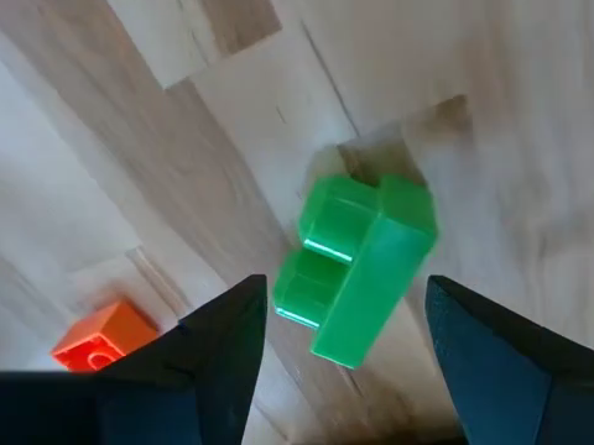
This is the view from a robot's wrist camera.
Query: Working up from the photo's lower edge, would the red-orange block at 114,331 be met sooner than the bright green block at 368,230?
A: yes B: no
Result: A
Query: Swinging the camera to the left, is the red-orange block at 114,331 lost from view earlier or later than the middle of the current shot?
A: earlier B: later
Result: B
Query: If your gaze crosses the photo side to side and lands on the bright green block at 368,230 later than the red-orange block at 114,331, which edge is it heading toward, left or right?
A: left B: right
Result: B
